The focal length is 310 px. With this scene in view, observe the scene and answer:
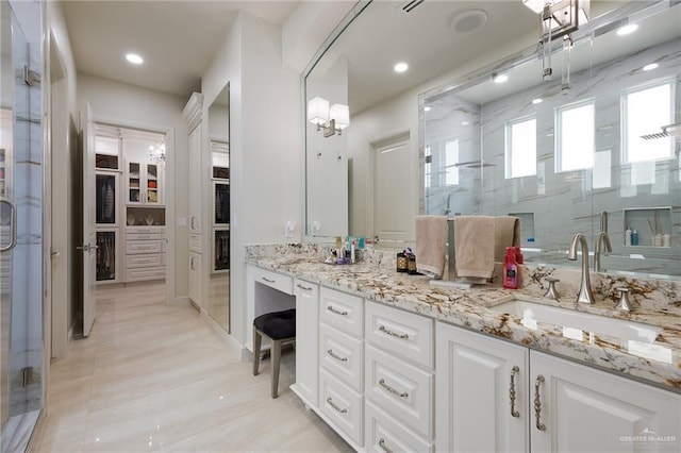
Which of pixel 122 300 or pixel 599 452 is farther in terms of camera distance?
pixel 122 300

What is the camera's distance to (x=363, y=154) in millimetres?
2201

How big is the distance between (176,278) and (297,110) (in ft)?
9.04

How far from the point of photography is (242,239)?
8.30 ft

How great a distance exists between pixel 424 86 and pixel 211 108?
231cm

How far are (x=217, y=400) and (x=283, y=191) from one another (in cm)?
162

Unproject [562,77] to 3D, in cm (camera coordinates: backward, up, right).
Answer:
(-128, 62, 91)

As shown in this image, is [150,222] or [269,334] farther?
[150,222]

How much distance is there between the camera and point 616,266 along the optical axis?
113 centimetres

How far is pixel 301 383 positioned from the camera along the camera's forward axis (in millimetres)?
1776

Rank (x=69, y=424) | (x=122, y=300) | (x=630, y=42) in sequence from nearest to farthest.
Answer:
(x=630, y=42) < (x=69, y=424) < (x=122, y=300)

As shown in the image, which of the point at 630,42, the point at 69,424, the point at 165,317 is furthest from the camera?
the point at 165,317

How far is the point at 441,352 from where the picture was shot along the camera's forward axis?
1047mm

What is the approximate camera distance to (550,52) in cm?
130

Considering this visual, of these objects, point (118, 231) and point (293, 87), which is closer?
point (293, 87)

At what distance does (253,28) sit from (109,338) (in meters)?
3.10

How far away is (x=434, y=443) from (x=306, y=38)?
2.64m

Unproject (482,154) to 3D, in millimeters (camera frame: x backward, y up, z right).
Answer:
(-1547, 358, 709)

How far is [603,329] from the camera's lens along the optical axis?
3.30 feet

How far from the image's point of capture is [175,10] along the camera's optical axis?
253 centimetres

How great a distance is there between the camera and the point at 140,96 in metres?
3.89

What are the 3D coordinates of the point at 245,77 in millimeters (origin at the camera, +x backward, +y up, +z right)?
(-2520, 1215, -774)

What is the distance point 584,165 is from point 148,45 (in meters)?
3.70
